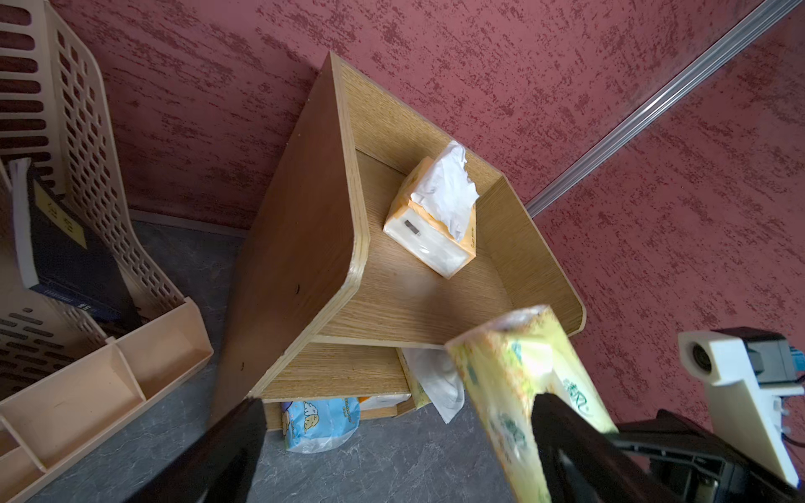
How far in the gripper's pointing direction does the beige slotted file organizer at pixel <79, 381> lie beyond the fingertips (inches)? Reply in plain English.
Along where the gripper points, the separation between its tips and the beige slotted file organizer at pixel <79, 381> is 5.9 inches.
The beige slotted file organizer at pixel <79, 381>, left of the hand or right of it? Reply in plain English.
Compared with the jaws, the beige slotted file organizer at pixel <79, 381> is off to the left.
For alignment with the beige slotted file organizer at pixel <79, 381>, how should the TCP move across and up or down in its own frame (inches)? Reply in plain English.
To center the beige slotted file organizer at pixel <79, 381> on the tool axis, the gripper moves 13.6 inches to the left and 6.6 inches down.
